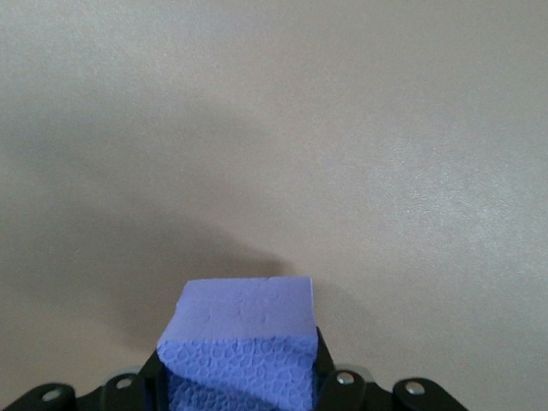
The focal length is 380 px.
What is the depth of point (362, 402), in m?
0.10
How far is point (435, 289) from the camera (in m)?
0.20
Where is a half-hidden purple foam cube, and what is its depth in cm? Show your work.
Location: (240, 336)
Endpoints: (163, 333), (316, 349)
Size in pixels = √((316 − 163)² + (349 − 333)²) = 154 px
Actual size ≈ 5.3 cm
Distance from the camera = focal length × actual size / size in pixels = 380 × 5.3 / 154 = 13.1 cm
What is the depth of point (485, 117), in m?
0.19
